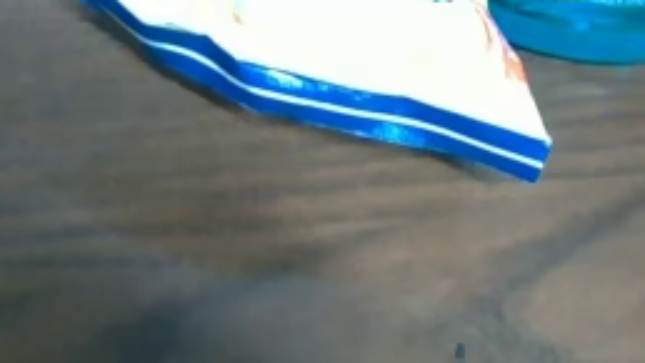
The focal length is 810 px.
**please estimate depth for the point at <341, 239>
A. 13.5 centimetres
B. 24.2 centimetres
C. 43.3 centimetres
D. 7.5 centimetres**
B.

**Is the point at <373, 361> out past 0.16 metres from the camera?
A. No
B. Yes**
B.

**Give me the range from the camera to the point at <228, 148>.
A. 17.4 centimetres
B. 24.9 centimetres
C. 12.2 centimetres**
B.

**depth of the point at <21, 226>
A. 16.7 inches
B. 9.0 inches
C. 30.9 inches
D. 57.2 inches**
B.

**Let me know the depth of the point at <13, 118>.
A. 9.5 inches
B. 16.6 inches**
A.

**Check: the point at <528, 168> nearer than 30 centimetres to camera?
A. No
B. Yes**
B.

